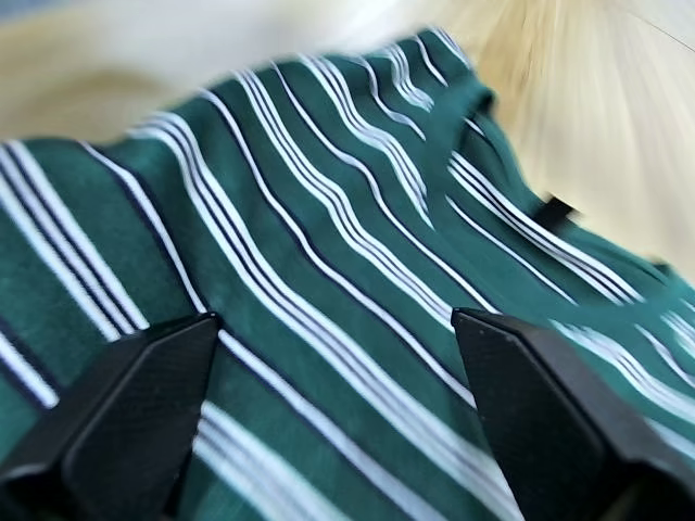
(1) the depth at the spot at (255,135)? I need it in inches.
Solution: 5
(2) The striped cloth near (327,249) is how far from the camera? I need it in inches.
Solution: 4
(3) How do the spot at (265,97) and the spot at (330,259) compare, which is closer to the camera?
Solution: spot at (330,259)
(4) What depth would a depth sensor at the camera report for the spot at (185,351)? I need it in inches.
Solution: 3
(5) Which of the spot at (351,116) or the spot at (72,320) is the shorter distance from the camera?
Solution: spot at (72,320)
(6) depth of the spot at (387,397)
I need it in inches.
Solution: 4
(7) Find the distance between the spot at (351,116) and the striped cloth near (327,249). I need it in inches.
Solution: 3
